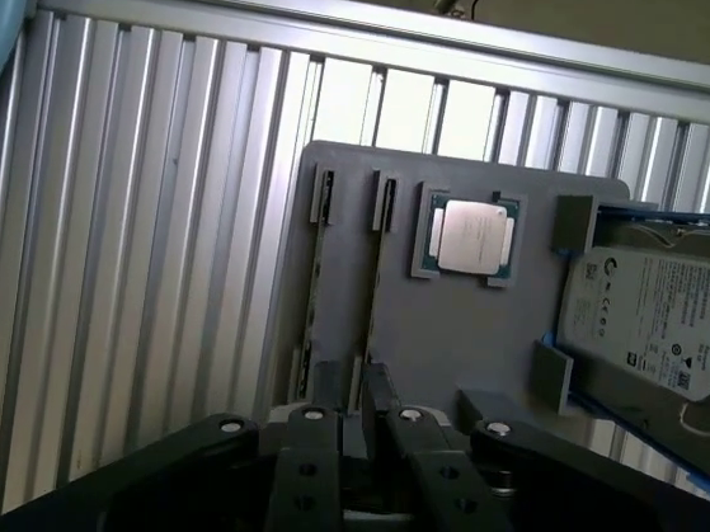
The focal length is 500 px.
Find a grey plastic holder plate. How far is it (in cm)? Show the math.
Position in the image: (450, 332)
Edges: (285, 268), (559, 304)
Size in pixels = √((559 - 285)² + (304 - 268)²) = 276 px
Real size ≈ 17.5 cm
Depth = focal length · real size / size in pixels = 500 · 17.5 / 276 = 31.7 cm
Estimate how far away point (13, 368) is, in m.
0.32
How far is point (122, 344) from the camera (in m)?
0.32
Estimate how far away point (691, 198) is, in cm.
32.1
